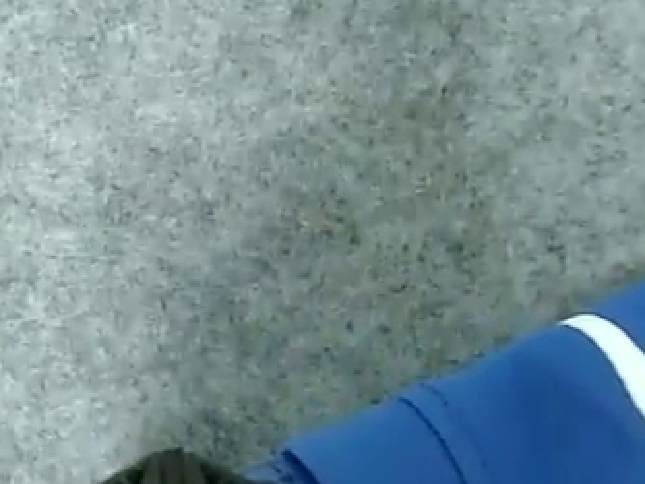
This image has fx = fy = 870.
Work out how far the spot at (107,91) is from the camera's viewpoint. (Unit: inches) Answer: 6.8 inches
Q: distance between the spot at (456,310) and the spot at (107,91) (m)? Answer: 0.080 meters
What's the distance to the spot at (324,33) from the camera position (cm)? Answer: 17.5 centimeters
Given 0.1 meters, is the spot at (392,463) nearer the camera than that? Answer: no
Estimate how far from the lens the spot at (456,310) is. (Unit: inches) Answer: 6.5 inches
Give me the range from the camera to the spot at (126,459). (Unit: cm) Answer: 16.0 centimeters
